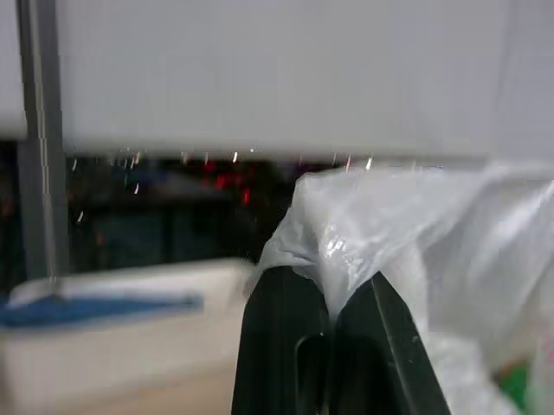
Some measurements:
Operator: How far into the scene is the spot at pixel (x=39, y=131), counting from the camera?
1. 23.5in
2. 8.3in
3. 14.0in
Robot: 1.
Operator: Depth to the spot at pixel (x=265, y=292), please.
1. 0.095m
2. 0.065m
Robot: 2.
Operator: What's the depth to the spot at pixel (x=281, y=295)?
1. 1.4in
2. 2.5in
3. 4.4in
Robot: 2.
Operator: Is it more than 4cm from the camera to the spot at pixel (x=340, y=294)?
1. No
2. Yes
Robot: 2.
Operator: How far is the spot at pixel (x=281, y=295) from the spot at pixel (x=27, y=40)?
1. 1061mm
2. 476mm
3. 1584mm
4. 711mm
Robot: 4.
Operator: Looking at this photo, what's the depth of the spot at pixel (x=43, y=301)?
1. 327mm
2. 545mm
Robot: 1.
